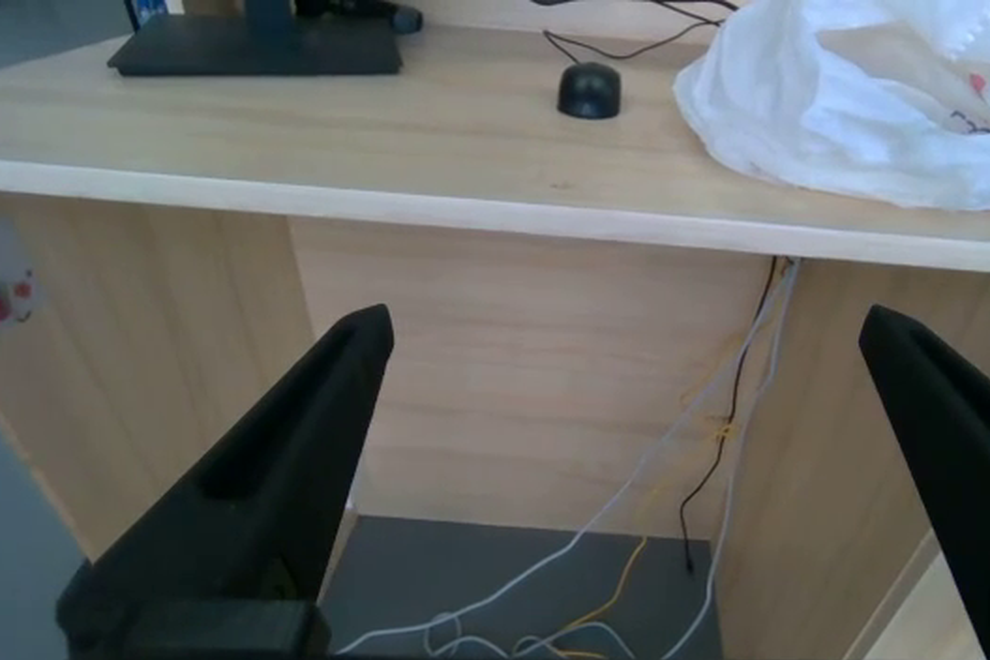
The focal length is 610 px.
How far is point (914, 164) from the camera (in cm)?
34.2
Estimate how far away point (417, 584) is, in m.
1.26
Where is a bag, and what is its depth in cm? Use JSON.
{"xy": [900, 102], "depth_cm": 32.8}
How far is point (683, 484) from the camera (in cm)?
124.7
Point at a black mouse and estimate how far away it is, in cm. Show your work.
Position in the image: (589, 92)
Edge pixels: (559, 90), (619, 90)
Apparent span = 619 - 559 = 60 px
True span ≈ 5.0 cm
Distance from the camera = focal length × true span / apparent span = 610 × 5.0 / 60 = 50.8 cm
